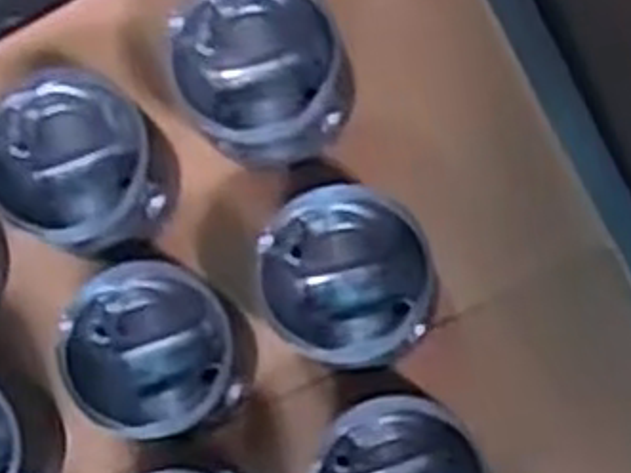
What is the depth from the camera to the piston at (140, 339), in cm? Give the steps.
Edges: (57, 353), (246, 353)
Actual span across the line of sight ≈ 9.7 cm
Span in pixels = 246 - 57 = 189 px
Focal length ≈ 1300 px
Distance = focal length * actual span / span in pixels = 1300 * 9.7 / 189 = 66.7 cm
